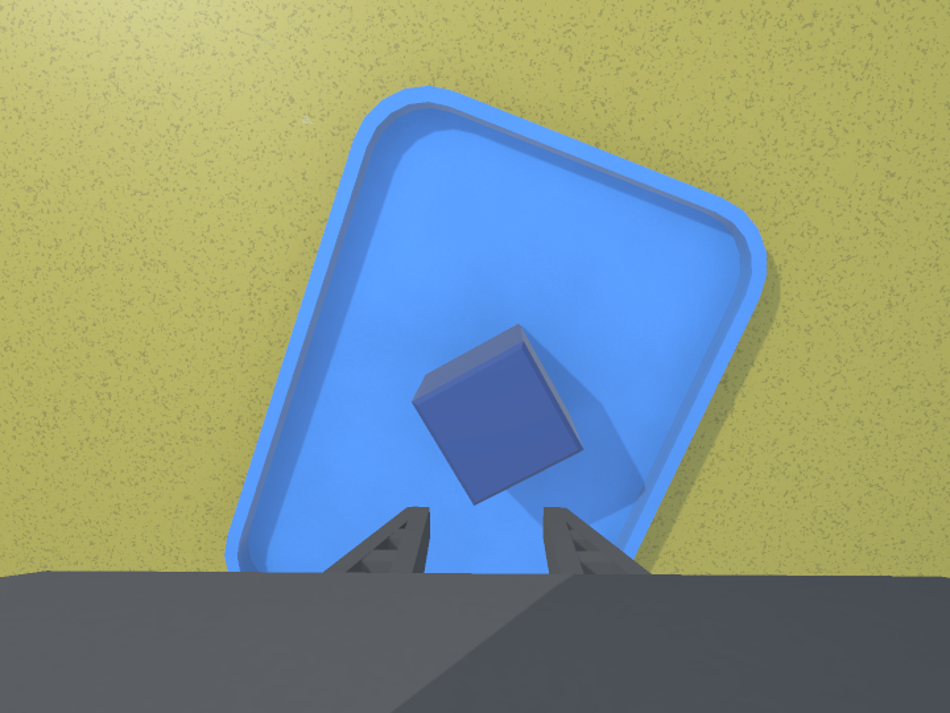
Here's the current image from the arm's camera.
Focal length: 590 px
- In this picture, pixel (529, 487) is left of the gripper or right?
- Right.
- In this picture, pixel (926, 77) is left of the gripper or right?
- Right.
- In this picture, pixel (79, 238) is left of the gripper or right?
- Left.
- Teleop check — nudging the hand 4.3 cm forward, would it still be short of the tray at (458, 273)? True or false?
- True.
- Forward distance along the gripper's axis, fingertips to the cube?
- Roughly 7 cm.
- What lateral correction lines the TCP up with the tray?
- Left: 1 cm.
- tcp to pixel (529, 487) along the approach axis, how far
- Roughly 10 cm.
